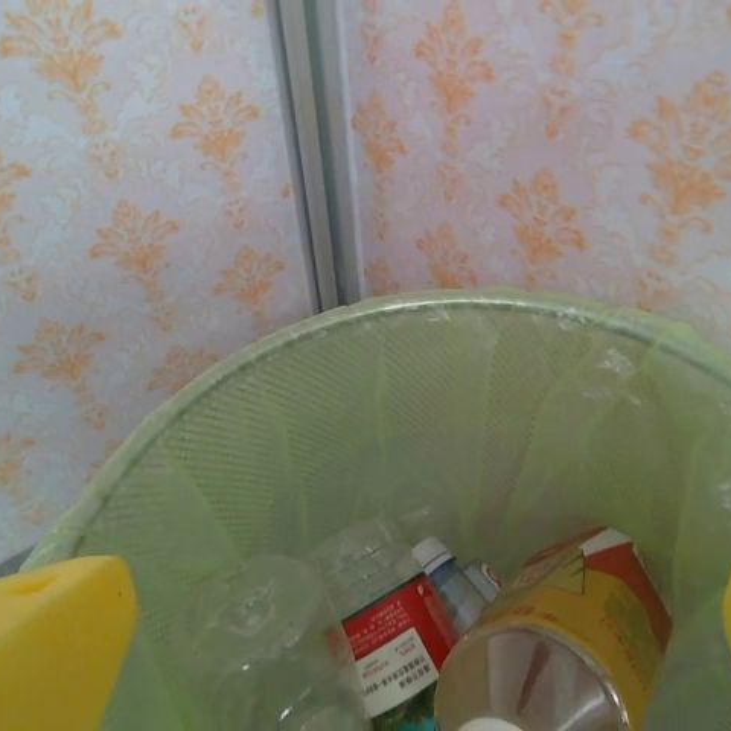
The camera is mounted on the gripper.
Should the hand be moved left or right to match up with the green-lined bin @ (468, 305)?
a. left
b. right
b

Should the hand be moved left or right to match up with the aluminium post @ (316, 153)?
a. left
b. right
a

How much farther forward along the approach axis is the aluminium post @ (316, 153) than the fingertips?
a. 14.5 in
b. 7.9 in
a

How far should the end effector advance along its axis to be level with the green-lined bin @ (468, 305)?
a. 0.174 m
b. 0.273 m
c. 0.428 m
a

